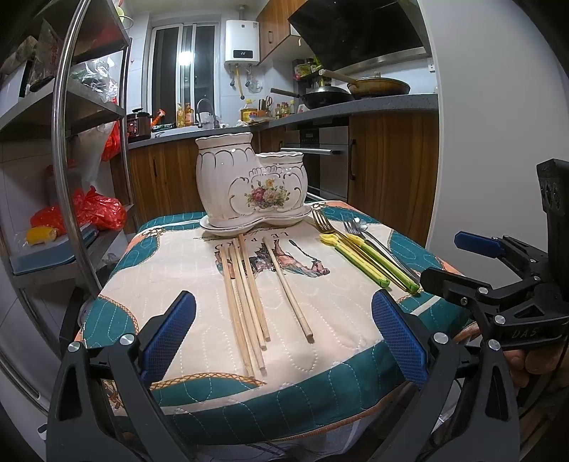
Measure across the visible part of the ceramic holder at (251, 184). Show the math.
Physical size ≈ 16.6 cm
Opposite edges: (197, 187), (307, 178)
Size in the image = √((307 - 197)² + (187 - 178)²) = 110 px
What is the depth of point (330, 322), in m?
0.16
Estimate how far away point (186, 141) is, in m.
1.41
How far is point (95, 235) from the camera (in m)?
0.45
